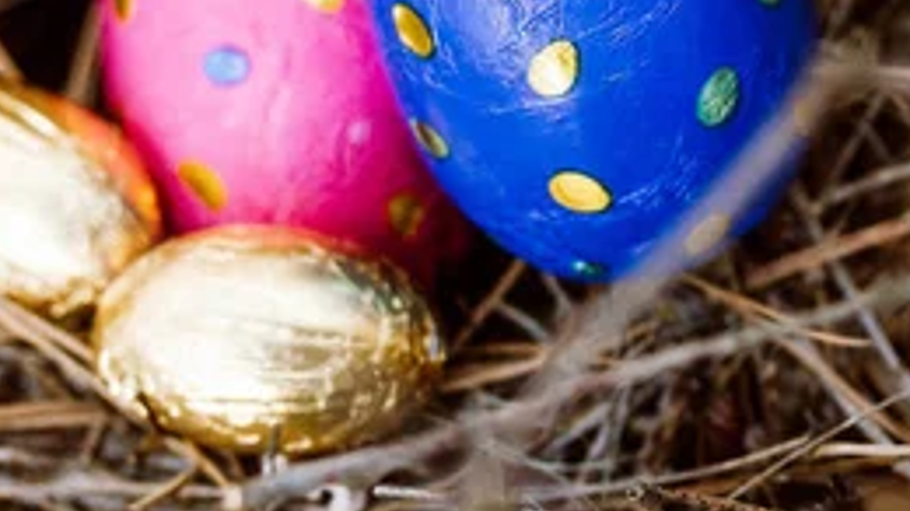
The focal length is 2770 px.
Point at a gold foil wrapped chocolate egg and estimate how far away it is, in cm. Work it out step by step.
Position in the image: (267, 341)
Edges: (96, 327), (442, 355)
Size in pixels = √((442 − 96)² + (355 − 327)²) = 347 px
Actual size ≈ 3.1 cm
Depth = focal length × actual size / size in pixels = 2770 × 3.1 / 347 = 24.7 cm
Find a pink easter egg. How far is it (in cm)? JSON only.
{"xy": [260, 26], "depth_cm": 26.2}
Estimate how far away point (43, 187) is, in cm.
26.0
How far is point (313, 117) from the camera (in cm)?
26.2
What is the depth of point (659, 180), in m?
0.25
